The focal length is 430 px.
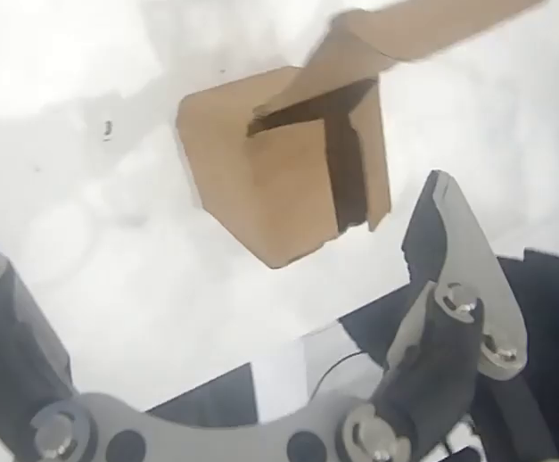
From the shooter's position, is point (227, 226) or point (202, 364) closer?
point (227, 226)

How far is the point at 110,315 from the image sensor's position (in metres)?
0.273

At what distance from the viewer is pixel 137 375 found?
0.995ft

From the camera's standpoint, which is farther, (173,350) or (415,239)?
(173,350)

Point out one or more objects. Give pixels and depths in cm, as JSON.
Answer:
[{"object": "carton", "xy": [283, 177], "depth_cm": 19.4}]

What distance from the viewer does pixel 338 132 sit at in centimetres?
19.6

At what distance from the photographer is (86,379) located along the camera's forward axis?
282 millimetres

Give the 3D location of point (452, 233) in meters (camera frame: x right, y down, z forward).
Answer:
(0.040, 0.000, 0.106)

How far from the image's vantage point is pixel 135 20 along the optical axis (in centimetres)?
21.0

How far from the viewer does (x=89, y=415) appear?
0.207 feet

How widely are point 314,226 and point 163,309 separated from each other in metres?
0.136

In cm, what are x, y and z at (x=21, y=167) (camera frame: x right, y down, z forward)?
(-13.7, -3.2, 20.9)

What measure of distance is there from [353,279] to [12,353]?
0.343 metres

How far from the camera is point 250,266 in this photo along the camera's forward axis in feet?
1.052

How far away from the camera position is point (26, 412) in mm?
62

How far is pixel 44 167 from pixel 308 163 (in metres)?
0.142

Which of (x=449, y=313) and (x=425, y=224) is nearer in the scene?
(x=449, y=313)
